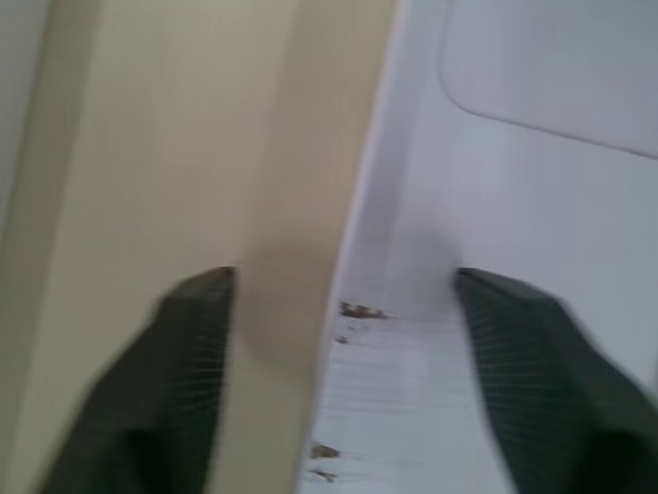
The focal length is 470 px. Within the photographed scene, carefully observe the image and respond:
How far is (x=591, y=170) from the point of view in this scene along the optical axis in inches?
4.31

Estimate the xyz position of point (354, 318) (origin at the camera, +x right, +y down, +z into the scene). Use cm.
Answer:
(0.6, 1.6, 10.5)

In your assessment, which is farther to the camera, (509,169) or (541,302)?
(509,169)

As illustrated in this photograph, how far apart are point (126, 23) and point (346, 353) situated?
0.288 ft

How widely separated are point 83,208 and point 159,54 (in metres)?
0.039

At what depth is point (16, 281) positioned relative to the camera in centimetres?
10.3

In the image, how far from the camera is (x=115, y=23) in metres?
0.100

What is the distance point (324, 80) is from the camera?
0.105 m

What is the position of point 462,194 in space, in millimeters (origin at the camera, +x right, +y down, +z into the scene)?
(30, -12, 107)

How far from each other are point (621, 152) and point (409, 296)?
2.31 inches

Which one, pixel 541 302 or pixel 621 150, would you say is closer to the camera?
pixel 541 302

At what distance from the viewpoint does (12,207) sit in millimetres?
101

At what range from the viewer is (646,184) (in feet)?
0.365

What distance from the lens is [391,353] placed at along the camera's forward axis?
10.6 centimetres

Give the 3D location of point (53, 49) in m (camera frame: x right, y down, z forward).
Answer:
(-0.060, -0.043, 0.099)

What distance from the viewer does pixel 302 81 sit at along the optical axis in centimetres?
10.5

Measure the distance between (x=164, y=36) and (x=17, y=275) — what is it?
6.3 cm

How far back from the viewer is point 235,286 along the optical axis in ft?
0.311

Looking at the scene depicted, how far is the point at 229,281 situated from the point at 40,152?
0.054m

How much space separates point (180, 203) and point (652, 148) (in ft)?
0.356

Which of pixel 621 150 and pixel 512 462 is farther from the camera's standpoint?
pixel 621 150
